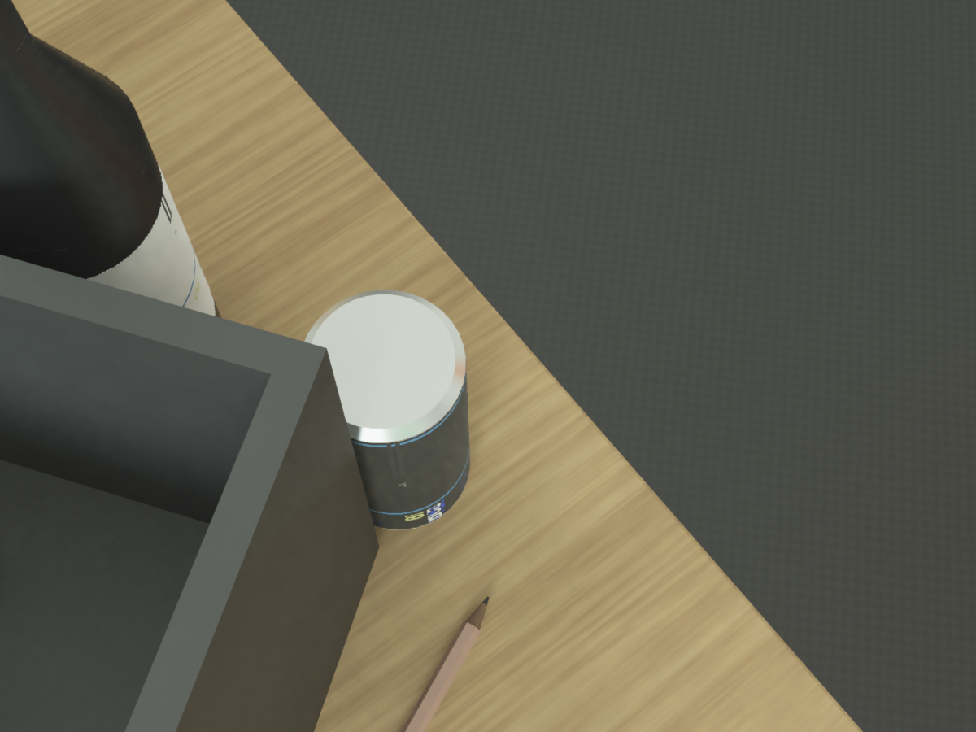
| the surface at (86, 324)-to-can at (401, 402) depth gap | 3.6 inches |
| the surface at (91, 271)-to-surface at (904, 219) depth gap | 49.1 inches |
| the surface at (80, 139)-to-surface at (588, 382) depth gap | 47.1 inches |
| the surface at (8, 222)-to-surface at (594, 572) depth gap | 5.7 inches |
| estimated 3D distance, the can at (401, 402) to the surface at (86, 324) | 5.3 inches |
